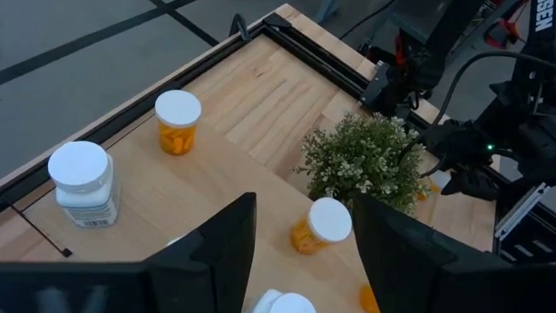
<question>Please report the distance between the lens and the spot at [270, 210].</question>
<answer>348 millimeters</answer>
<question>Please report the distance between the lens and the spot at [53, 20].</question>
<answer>1630 millimeters</answer>
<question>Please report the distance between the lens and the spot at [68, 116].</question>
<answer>1367 millimeters</answer>
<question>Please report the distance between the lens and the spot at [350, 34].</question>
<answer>2569 millimeters</answer>
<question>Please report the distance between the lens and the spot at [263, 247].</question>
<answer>322 millimeters</answer>
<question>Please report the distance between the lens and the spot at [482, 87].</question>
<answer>2764 millimeters</answer>
